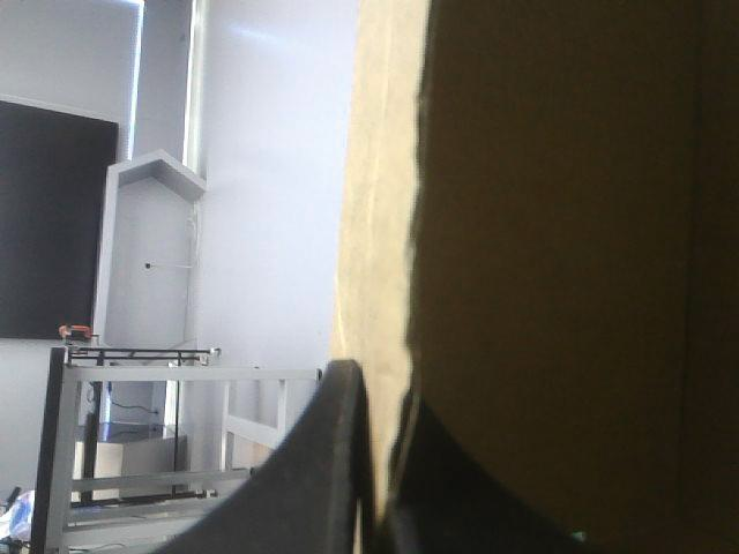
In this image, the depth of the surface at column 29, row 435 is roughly 8.8 ft.
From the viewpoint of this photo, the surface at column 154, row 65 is 10.5 ft away.
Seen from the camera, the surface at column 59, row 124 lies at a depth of 9.5 ft.
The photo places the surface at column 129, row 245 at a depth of 9.6 ft.
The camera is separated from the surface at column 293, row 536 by 0.2 ft.
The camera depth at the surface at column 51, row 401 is 4.5 ft.
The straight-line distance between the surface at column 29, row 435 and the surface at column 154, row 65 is 6.6 ft.
